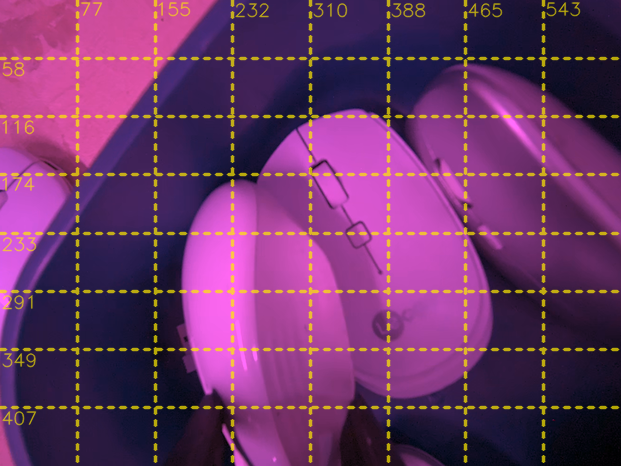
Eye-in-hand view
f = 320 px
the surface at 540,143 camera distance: 8.1cm
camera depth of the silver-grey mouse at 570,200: 8.2cm
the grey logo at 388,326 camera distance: 10.7cm
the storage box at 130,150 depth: 7.5cm
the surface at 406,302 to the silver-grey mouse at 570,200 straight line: 4.9cm
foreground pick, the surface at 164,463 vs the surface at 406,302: the surface at 164,463
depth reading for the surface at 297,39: 8.7cm
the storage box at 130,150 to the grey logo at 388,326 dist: 9.0cm
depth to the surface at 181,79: 7.3cm
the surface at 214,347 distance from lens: 8.3cm
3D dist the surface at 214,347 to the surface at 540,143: 9.3cm
